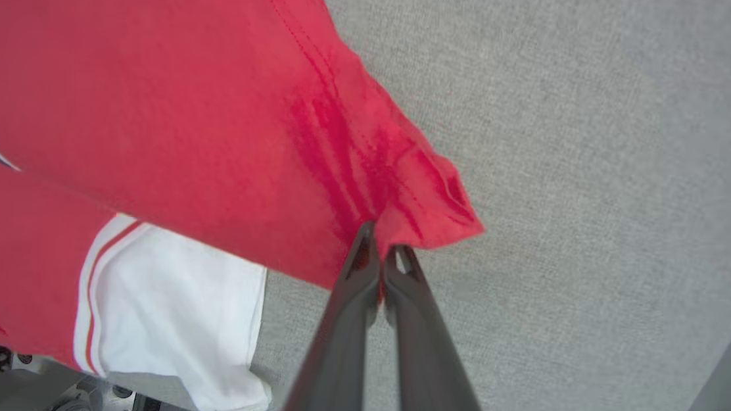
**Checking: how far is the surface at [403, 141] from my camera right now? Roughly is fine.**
roughly 15 cm

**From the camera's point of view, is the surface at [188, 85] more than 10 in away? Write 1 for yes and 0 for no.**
0

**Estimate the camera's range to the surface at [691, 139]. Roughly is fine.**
roughly 16 cm

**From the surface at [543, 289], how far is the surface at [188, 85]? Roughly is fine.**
roughly 21 cm

